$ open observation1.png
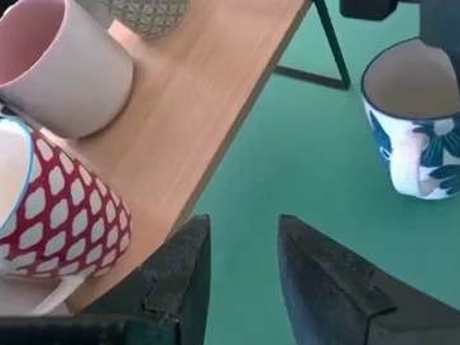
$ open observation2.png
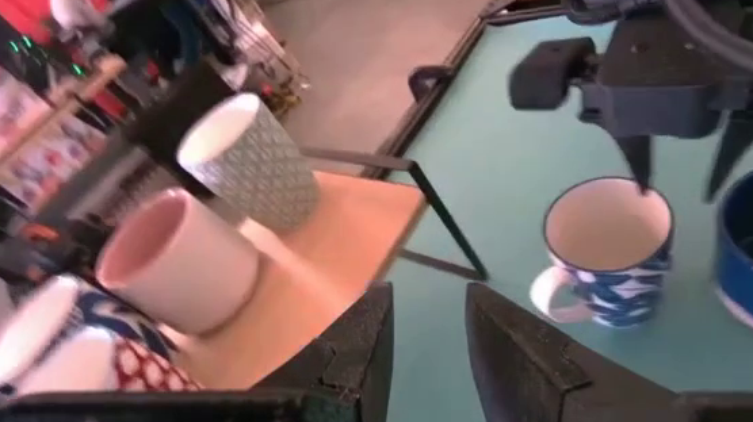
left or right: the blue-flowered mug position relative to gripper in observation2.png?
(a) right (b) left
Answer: (b) left
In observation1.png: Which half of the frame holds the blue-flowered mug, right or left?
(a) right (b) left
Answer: (a) right
